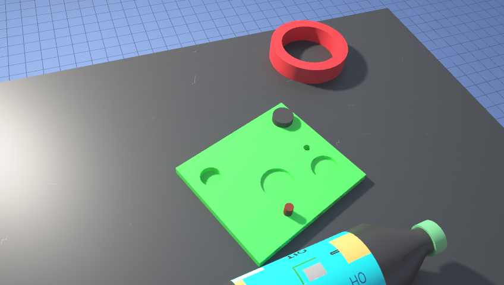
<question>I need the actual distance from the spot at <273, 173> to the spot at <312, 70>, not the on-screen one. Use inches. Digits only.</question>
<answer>6.2</answer>
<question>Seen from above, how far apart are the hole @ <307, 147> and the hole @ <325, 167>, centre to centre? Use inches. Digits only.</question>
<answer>1.2</answer>
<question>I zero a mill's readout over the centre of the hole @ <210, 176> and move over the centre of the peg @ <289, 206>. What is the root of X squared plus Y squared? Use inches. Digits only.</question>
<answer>3.5</answer>
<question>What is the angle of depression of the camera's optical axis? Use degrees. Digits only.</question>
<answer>52</answer>
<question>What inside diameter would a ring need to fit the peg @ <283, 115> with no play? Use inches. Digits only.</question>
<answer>1.0</answer>
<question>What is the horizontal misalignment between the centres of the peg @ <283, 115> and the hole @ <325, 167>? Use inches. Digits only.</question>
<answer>3.1</answer>
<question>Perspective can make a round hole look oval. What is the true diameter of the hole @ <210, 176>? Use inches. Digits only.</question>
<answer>0.9</answer>
